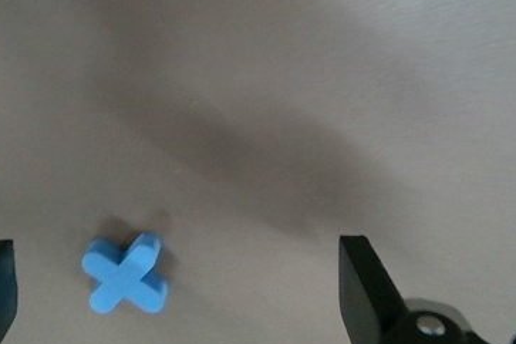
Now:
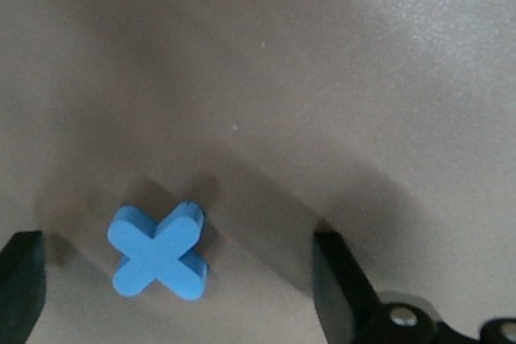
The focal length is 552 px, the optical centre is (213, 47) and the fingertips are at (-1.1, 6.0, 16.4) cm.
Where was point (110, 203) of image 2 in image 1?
[83, 238]
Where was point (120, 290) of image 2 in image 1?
[96, 308]
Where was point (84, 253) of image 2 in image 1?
[65, 279]
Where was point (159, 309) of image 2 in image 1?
[130, 321]
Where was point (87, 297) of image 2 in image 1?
[70, 315]
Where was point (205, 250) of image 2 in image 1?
[164, 270]
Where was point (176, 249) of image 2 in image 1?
[138, 273]
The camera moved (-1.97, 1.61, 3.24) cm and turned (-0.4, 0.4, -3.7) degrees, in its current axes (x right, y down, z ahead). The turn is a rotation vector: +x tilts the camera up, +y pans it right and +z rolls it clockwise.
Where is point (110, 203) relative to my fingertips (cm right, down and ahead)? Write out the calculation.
Same point in image 1: (83, 238)
Lens distortion: small
With the camera's turn undone = (83, 238) rotated by (0.4, -0.4, 3.7) degrees = (67, 225)
Shift in x = 67 - 110 = -43 px
Pixels from centre = 67 - 213 = -146 px
Depth = (focal length · move right - pixels from centre · move ahead) / shift = (552 · (-1.97) - (-146) · 3.24) / (-43) = (-1087.44 - (-473.04)) / (-43) = -614.4 / (-43) = 14.3 cm
Right of the camera = (x - centre x) · depth / focal length = (110 - 213) · 14.3 / 552 = -2.7 cm
Down from the camera = (y - centre y) · depth / focal length = (203 - 47) · 14.3 / 552 = 4.0 cm
Offset = (right, down, depth) - fingertips = (-2.7, 4.0, 14.3) - (-1.1, 6.0, 16.4) = (-1.6, -2.0, -2.1) cm
Between the fingers? no
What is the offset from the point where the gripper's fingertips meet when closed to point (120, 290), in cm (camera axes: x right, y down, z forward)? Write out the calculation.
Same point in image 1: (96, 308)
Lens distortion: small
With the camera's turn undone = (96, 308) rotated by (0.4, -0.4, 3.7) degrees = (76, 296)
Shift in x = 76 - 120 = -44 px
Pixels from centre = 76 - 213 = -137 px
Depth = (focal length · move right - pixels from centre · move ahead) / shift = (552 · (-1.97) - (-137) · 3.24) / (-44) = (-1087.44 - (-443.88)) / (-44) = -643.56 / (-44) = 14.6 cm
Right of the camera = (x - centre x) · depth / focal length = (120 - 213) · 14.6 / 552 = -2.5 cm
Down from the camera = (y - centre y) · depth / focal length = (290 - 47) · 14.6 / 552 = 6.4 cm
Offset = (right, down, depth) - fingertips = (-2.5, 6.4, 14.6) - (-1.1, 6.0, 16.4) = (-1.4, 0.4, -1.8) cm
Between the fingers? yes
